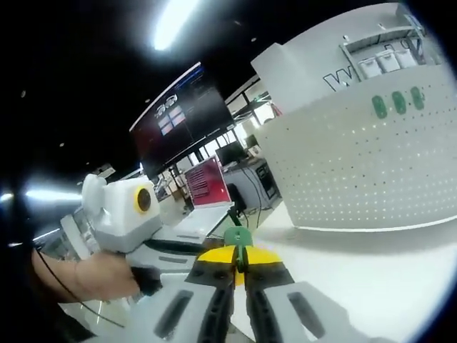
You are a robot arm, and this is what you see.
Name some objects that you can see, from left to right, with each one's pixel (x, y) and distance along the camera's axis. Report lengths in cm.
1. large black television: [191, 109]; 59.0 cm
2. black computer monitor: [234, 151]; 289.6 cm

